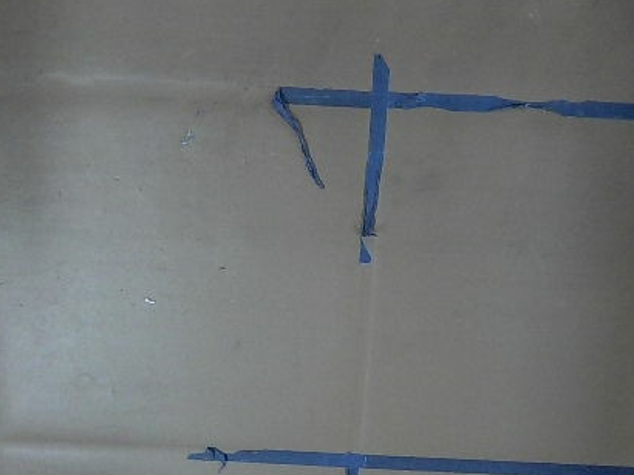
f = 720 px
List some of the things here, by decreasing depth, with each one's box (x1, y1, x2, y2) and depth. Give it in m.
blue tape: [189, 447, 365, 469], 0.493 m
blue tape: [362, 54, 390, 237], 0.438 m

